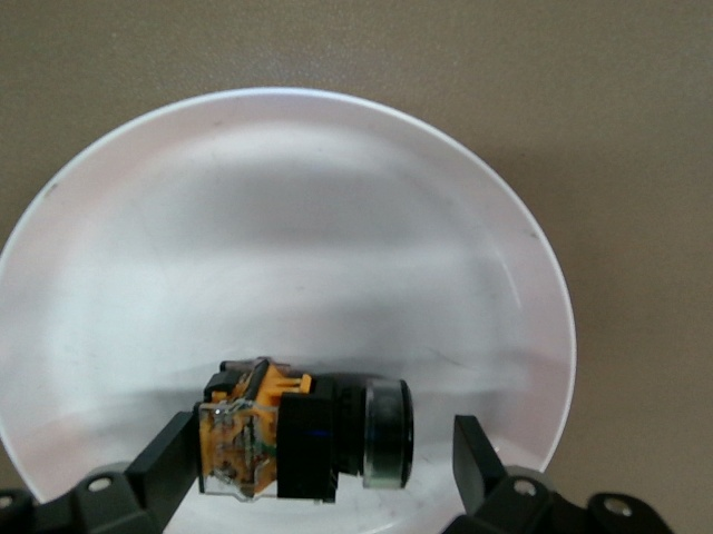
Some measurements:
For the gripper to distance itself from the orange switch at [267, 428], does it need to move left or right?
right
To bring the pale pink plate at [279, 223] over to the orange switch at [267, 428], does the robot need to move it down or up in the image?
down
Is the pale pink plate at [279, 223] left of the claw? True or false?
True
